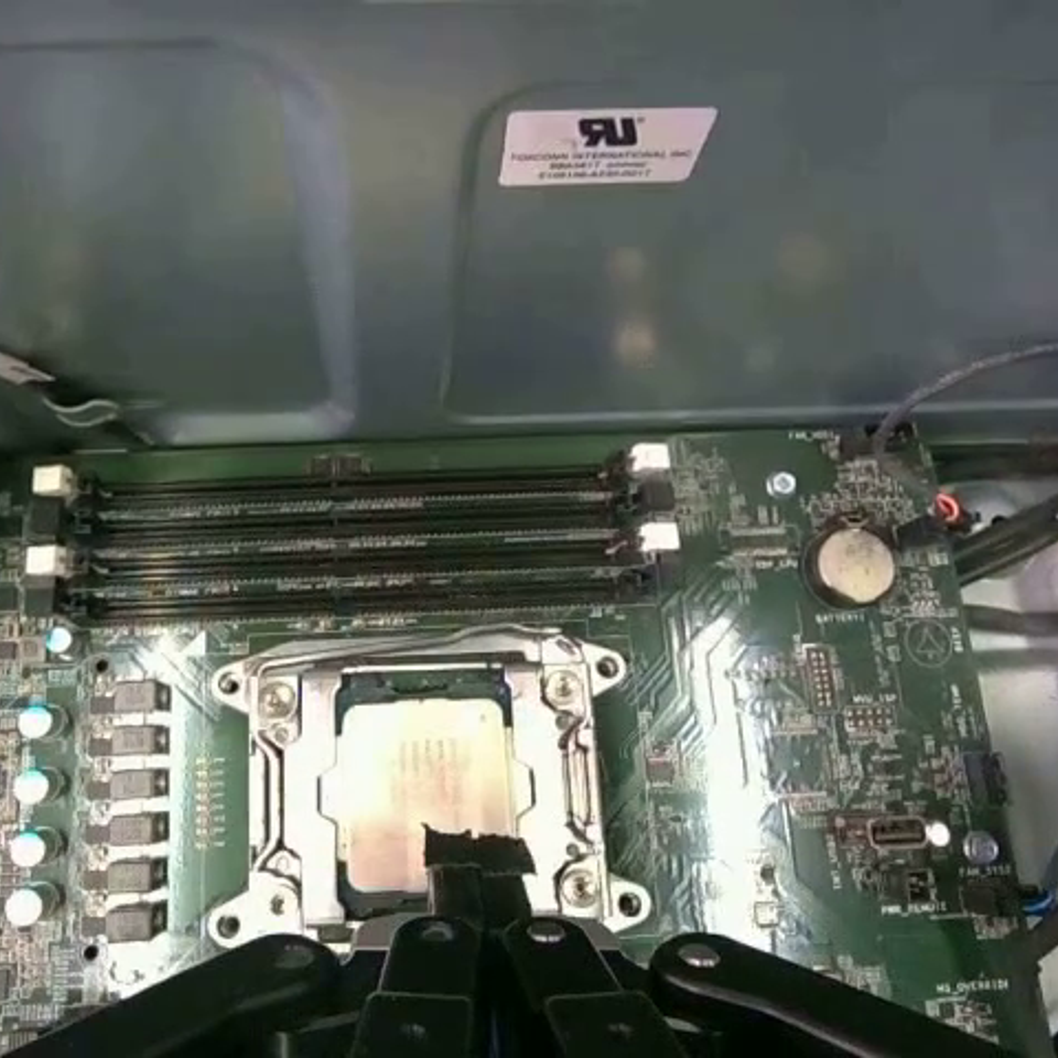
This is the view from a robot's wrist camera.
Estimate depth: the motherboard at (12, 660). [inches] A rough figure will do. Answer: 9
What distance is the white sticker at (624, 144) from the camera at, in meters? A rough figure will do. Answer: 0.13
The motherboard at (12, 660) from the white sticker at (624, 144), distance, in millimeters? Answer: 184
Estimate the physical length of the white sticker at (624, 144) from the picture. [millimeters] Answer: 30
